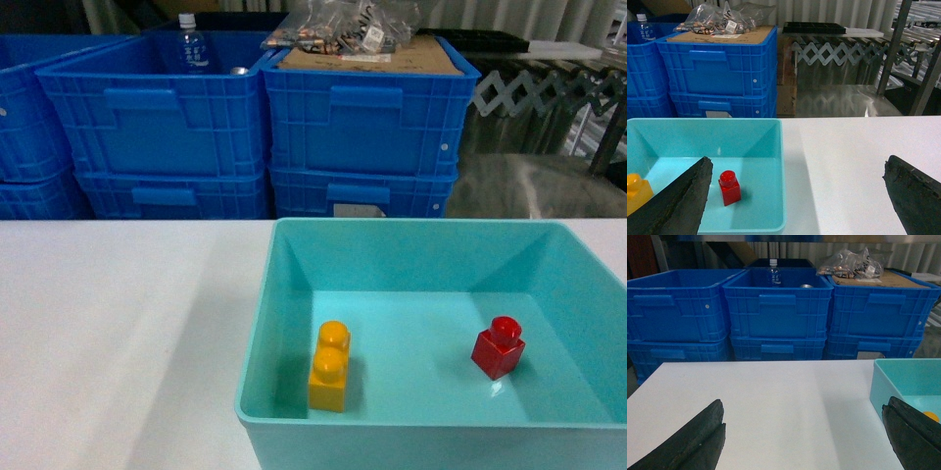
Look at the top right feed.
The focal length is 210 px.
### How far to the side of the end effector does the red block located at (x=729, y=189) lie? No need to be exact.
It's 93 mm to the left.

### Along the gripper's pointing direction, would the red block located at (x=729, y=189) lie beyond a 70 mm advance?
Yes

